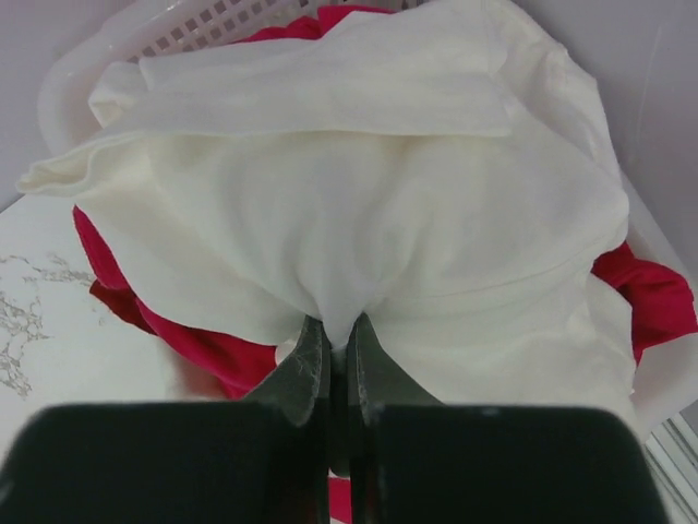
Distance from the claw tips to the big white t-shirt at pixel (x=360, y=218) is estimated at 1.5in.
